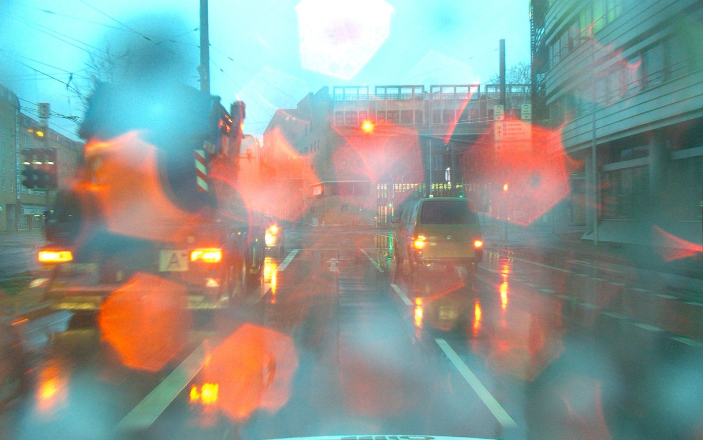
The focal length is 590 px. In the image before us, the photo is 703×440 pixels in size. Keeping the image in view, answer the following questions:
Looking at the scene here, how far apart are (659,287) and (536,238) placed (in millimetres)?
12696

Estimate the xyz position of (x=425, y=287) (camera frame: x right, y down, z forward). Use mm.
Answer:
(1661, 1645, 14428)

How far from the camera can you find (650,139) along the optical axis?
22622 mm

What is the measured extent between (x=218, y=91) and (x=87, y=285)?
10.8 ft

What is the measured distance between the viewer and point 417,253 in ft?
47.6

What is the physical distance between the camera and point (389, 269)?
1455cm

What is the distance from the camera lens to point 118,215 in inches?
360

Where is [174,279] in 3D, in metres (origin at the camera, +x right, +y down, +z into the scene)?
(-2.53, 0.84, 8.21)

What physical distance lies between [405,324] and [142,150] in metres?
7.81

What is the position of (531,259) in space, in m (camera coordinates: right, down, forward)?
(10.44, 2.45, 35.34)

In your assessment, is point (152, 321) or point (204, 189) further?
point (204, 189)

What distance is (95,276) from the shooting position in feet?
26.8

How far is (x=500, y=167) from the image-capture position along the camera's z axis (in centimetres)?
3550

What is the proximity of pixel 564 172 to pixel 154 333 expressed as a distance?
34.3 metres

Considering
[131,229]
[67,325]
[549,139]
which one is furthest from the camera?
[549,139]

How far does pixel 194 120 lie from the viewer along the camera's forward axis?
8.83 metres

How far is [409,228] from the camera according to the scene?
14.5m

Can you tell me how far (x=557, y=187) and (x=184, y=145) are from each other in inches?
1177

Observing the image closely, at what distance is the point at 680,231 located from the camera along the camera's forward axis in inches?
842

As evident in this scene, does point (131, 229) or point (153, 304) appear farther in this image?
point (131, 229)

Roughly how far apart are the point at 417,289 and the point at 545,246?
74.9 ft

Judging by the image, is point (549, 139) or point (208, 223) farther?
point (549, 139)

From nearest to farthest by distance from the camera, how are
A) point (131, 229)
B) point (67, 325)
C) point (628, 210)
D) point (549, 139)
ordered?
point (67, 325), point (131, 229), point (628, 210), point (549, 139)
